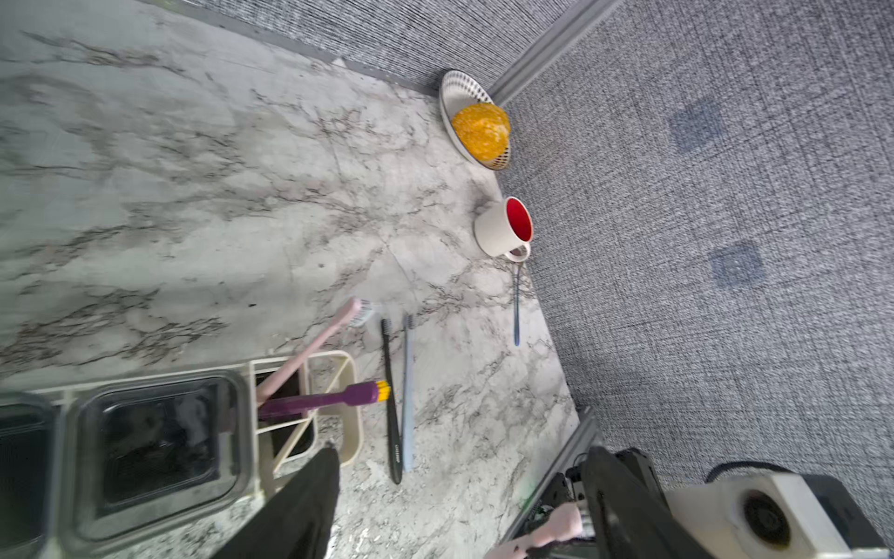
lateral move to align with the toothbrush at (364,392) (inches; use signs: + is left): 2
TCP lateral offset to the black brush at (396,460) (inches; positive means left): 3
lateral correction for the pink brush at (566,513): right
fingers to the black brush at (396,460) forward along the approach axis (inches): 7
tool tip to the toothbrush at (364,392) along axis (inches): 3
